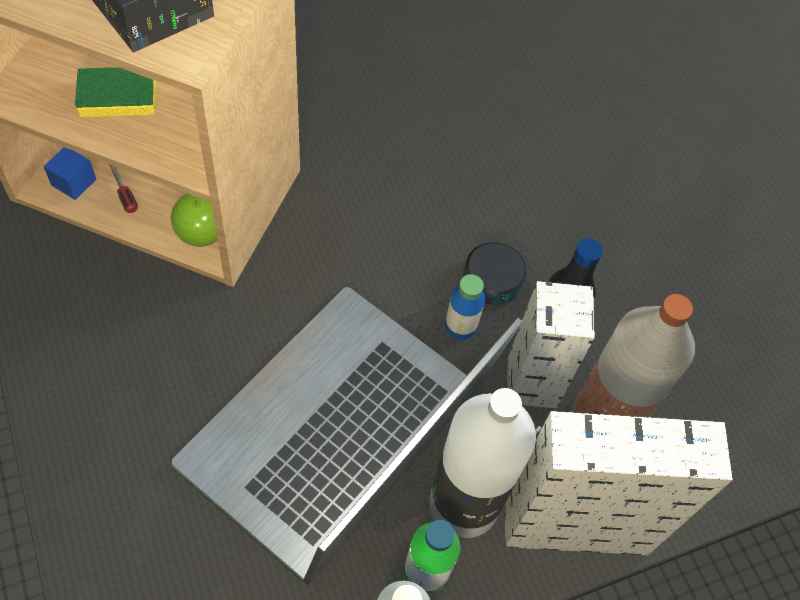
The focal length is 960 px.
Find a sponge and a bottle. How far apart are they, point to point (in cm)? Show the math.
Sponge: at (113, 93), depth ≈ 117.8 cm
Bottle: at (640, 361), depth ≈ 102.9 cm
Gap across the image ≈ 68.6 cm
Depth gap = 117.8 − 102.9 = 14.9 cm
Straight-line distance = √(gap across the image² + depth gap²) = √(68.6² + 14.9²) = 70.2 cm
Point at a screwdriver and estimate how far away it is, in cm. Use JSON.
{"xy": [125, 194], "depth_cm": 134.4}
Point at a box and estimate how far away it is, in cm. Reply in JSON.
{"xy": [614, 482], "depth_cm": 95.0}
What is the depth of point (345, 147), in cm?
144.9
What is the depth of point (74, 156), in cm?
133.7
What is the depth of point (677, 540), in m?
1.186
